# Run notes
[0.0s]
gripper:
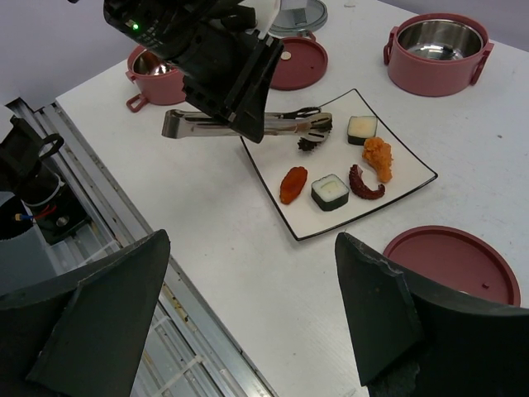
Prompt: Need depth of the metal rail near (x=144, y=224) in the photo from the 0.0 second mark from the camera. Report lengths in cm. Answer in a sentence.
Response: The metal rail near (x=144, y=224) in the photo from the 0.0 second mark has a depth from the camera of 49.1 cm.

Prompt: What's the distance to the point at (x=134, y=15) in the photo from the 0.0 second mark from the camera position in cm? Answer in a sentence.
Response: The camera is separated from the point at (x=134, y=15) in the photo from the 0.0 second mark by 23.5 cm.

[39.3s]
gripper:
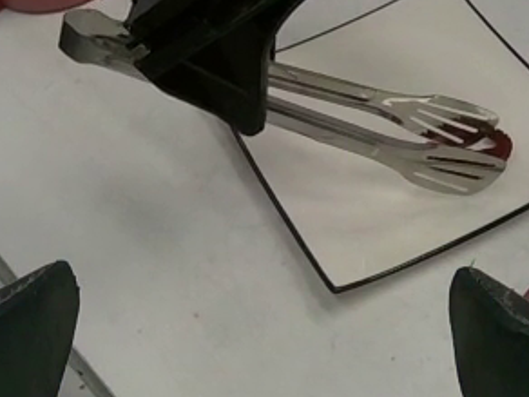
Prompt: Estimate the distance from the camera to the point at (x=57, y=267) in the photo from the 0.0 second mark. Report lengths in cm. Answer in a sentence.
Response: The point at (x=57, y=267) in the photo from the 0.0 second mark appears at a camera distance of 46.7 cm.

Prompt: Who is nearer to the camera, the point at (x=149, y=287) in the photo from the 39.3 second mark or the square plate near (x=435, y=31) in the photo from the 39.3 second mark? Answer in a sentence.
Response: Between the point at (x=149, y=287) in the photo from the 39.3 second mark and the square plate near (x=435, y=31) in the photo from the 39.3 second mark, the one that comes first in depth is the point at (x=149, y=287) in the photo from the 39.3 second mark.

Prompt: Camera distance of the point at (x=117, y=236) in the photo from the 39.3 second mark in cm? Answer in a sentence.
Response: The distance from the camera to the point at (x=117, y=236) in the photo from the 39.3 second mark is 49.8 cm.

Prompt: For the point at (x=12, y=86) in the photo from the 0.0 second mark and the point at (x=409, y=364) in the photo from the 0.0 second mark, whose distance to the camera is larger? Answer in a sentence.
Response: Comparing the point at (x=409, y=364) in the photo from the 0.0 second mark and the point at (x=12, y=86) in the photo from the 0.0 second mark, the more distant object is the point at (x=12, y=86) in the photo from the 0.0 second mark.

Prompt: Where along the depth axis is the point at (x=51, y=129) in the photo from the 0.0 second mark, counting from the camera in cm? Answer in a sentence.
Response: The camera is separated from the point at (x=51, y=129) in the photo from the 0.0 second mark by 66.3 cm.

